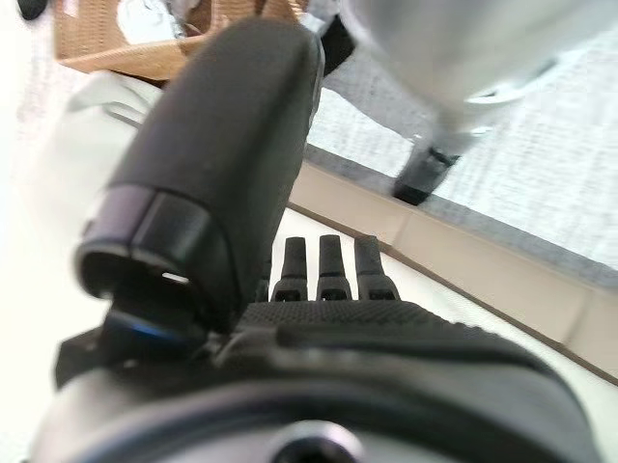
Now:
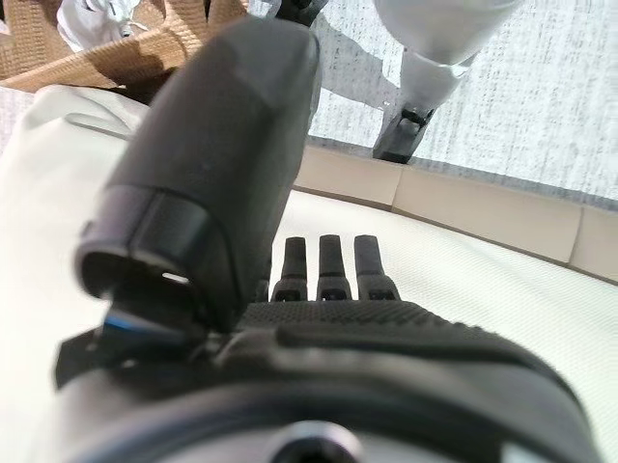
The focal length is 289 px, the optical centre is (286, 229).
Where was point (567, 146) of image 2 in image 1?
[601, 215]
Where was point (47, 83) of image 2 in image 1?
[100, 68]
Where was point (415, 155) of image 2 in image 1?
[435, 194]
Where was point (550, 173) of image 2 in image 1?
[577, 239]
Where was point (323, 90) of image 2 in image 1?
[358, 112]
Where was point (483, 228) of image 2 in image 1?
[479, 288]
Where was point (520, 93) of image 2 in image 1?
[562, 150]
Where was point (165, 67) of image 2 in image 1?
hidden
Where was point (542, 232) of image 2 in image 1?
[542, 306]
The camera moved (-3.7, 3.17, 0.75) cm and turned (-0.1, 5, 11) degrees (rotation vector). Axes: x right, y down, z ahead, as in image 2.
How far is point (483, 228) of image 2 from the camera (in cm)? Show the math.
Match in image 1: (479, 288)
Lens distortion: small
Corrected for the turn = (479, 288) rotated by (0.1, -5, -11) degrees = (452, 251)
Parallax in x = 452 - 483 = -31 px
Pixels from centre = 452 - 286 = 166 px
Depth = (focal length * move right - pixels from centre * move ahead) / parallax = (289 * (-3.7) - 166 * 0.75) / (-31) = (-1069.3 - 124.5) / (-31) = -1193.8 / (-31) = 38.5 cm
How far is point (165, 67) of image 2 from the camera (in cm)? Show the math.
Match in image 1: hidden, so can't triangulate
Depth ~ 57.4 cm
